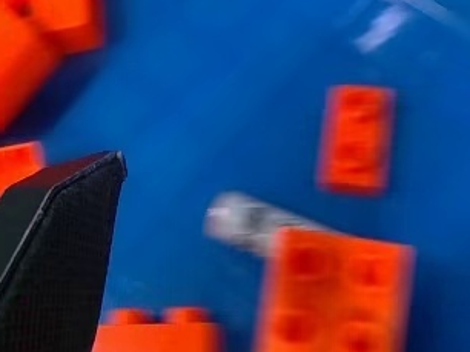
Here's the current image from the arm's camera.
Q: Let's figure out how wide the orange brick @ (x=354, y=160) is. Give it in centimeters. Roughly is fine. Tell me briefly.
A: The true width of the orange brick @ (x=354, y=160) is 2 centimetres.
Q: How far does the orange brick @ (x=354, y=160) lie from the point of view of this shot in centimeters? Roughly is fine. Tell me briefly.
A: The range from the camera to the orange brick @ (x=354, y=160) is 17 centimetres.
